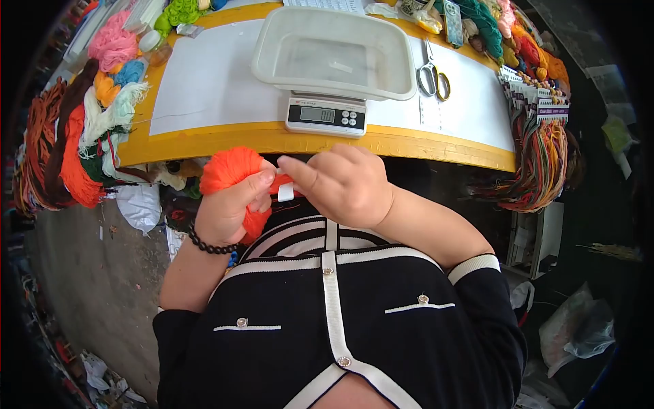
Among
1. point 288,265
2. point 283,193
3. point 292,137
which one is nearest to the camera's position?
point 283,193

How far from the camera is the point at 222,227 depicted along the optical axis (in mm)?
211

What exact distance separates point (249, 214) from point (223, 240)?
4.4cm

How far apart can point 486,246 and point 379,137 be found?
29.4 centimetres

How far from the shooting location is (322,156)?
19.5 centimetres

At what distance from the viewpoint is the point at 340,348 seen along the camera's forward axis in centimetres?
16.5

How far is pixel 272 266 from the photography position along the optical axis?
0.805 ft

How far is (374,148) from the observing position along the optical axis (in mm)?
410

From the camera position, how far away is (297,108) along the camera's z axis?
36.5 centimetres

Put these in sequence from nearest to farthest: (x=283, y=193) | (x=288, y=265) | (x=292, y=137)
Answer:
(x=283, y=193), (x=288, y=265), (x=292, y=137)

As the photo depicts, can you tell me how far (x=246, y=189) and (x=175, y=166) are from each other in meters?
0.602

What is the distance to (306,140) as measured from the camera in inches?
15.56

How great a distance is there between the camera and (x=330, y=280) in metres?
0.221

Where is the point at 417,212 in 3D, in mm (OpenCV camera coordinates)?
(121, 9, 254)

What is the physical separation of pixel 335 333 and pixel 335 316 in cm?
1.8

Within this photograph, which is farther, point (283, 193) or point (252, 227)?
point (252, 227)

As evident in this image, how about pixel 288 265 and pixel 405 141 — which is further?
pixel 405 141

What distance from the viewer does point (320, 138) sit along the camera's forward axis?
39.8cm

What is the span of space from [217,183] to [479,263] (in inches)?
13.89

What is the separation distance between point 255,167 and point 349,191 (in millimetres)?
107

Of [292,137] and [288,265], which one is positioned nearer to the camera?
[288,265]

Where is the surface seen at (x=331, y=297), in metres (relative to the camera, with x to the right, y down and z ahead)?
(0.008, 0.096, 0.207)

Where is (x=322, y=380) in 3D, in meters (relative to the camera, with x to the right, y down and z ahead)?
(-0.001, 0.154, 0.140)
